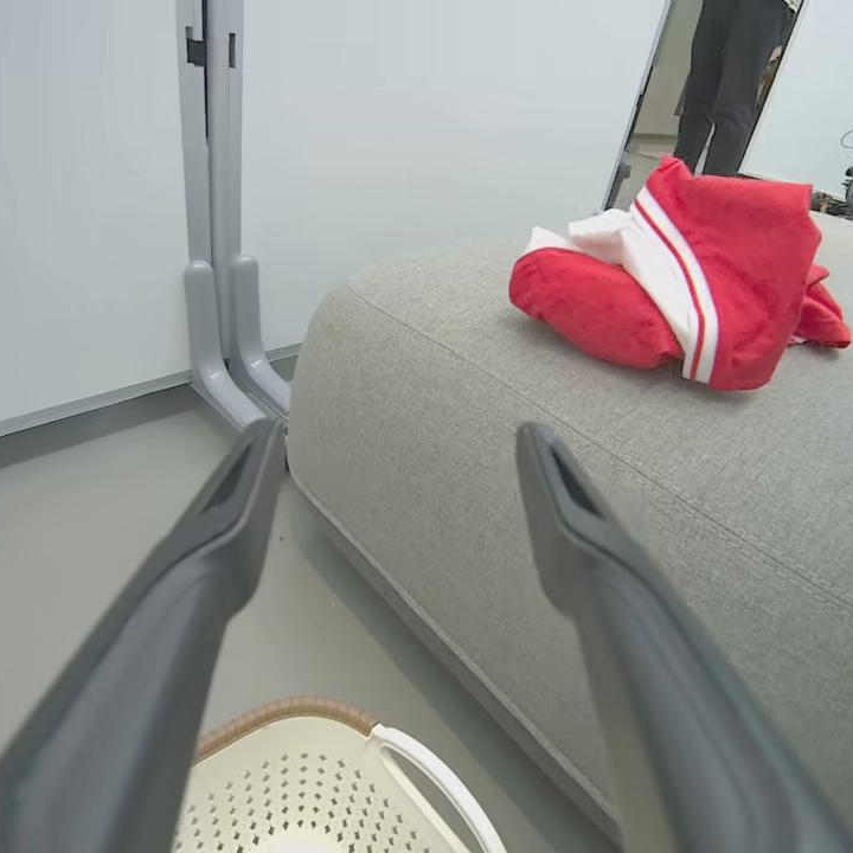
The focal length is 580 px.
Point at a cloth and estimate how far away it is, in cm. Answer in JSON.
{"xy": [712, 241], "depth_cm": 36.6}
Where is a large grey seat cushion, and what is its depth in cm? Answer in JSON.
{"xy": [828, 495], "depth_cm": 31.2}
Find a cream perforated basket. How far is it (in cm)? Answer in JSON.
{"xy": [302, 789], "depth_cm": 40.7}
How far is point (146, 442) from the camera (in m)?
0.791
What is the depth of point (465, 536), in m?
0.415
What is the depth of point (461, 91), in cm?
91.9
